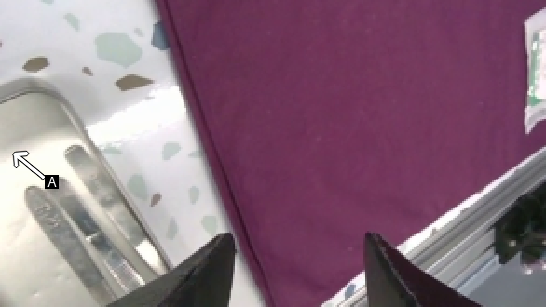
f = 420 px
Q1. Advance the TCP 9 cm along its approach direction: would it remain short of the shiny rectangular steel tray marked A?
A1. No.

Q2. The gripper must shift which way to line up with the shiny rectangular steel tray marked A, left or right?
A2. left

